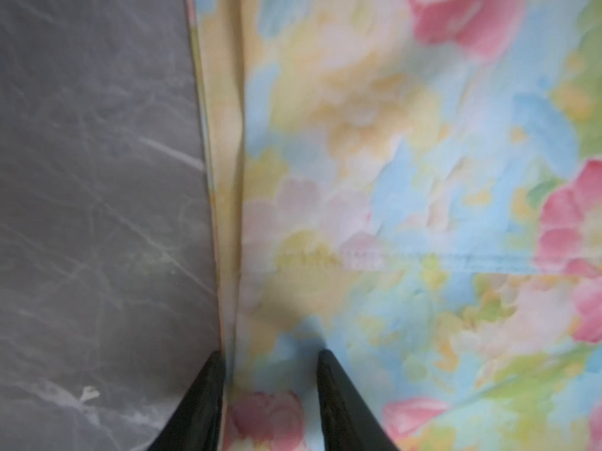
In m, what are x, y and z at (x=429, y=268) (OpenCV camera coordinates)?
(0.043, 0.014, 0.092)

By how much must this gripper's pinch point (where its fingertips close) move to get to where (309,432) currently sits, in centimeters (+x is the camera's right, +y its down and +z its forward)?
(1.5, 2.6, 0.7)

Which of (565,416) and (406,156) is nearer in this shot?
(406,156)

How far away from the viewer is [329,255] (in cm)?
8.7

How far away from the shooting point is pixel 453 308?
96 millimetres

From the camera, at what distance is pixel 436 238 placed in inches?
3.53

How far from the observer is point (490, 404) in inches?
4.34

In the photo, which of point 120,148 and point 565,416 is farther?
point 565,416

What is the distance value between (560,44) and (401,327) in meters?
0.09

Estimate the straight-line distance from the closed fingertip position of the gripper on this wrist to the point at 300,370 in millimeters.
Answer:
12

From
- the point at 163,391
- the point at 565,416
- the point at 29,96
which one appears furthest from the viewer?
the point at 565,416

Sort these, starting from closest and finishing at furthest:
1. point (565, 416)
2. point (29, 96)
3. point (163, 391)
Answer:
point (29, 96) < point (163, 391) < point (565, 416)

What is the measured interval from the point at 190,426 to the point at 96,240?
0.201 feet

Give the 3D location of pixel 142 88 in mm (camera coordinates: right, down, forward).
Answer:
(-49, -39, 72)

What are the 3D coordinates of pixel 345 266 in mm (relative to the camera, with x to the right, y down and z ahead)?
(14, 13, 89)

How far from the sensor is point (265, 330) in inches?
3.61

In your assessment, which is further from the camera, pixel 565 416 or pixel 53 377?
pixel 565 416

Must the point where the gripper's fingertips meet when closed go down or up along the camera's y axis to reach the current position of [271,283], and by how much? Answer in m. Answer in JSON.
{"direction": "up", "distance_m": 0.030}

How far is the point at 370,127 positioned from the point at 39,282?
0.12 meters

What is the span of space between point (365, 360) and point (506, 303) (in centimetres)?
5.2

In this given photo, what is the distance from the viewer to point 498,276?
3.76 inches

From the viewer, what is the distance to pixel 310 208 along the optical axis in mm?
83

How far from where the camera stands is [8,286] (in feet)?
0.25

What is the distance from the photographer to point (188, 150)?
78 millimetres

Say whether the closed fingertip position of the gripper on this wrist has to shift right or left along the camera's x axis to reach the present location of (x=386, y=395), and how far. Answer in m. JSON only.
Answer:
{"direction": "right", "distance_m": 0.044}

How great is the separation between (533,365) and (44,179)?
182mm

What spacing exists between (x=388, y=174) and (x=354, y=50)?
0.04 meters
